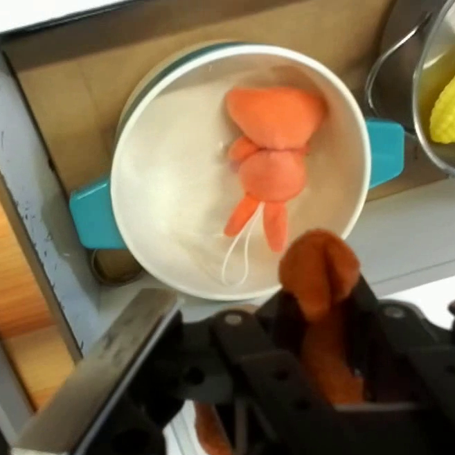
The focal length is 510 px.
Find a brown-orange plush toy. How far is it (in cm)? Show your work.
Position in the image: (275, 114)
Edges: (239, 233), (280, 87)
Size in pixels = √((280 − 239)² + (233 − 87)²) = 152 px
True size ≈ 8.0 cm
Depth = focal length × true size / size in pixels = 510 × 8.0 / 152 = 26.8 cm
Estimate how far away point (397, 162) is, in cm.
24.9
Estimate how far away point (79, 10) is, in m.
0.18
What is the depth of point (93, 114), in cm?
26.9
